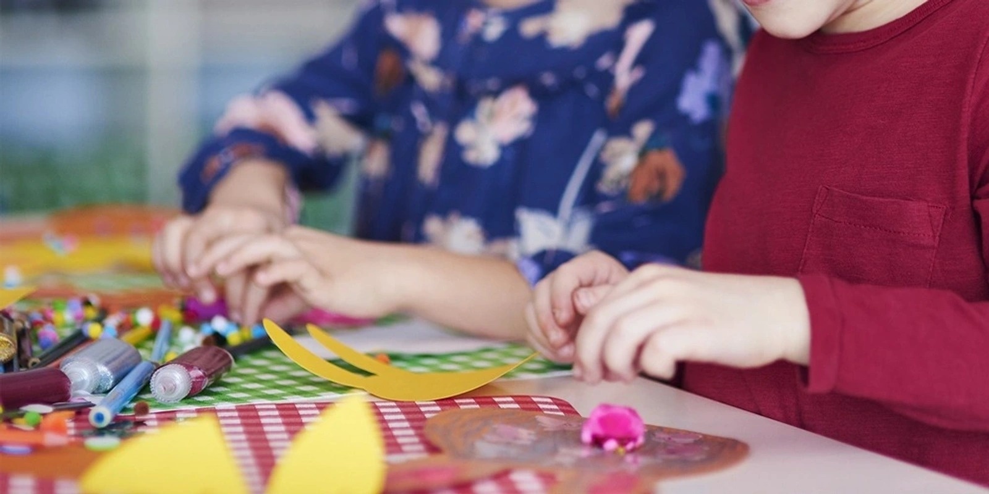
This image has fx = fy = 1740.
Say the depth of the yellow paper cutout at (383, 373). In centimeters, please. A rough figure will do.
94 cm
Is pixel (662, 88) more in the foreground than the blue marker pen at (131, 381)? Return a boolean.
False
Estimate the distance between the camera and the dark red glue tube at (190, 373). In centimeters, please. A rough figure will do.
89 cm
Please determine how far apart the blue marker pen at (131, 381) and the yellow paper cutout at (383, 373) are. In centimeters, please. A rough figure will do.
13 cm
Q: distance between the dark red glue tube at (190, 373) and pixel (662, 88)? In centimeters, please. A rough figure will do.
43 cm
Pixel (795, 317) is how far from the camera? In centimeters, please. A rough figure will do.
80 cm
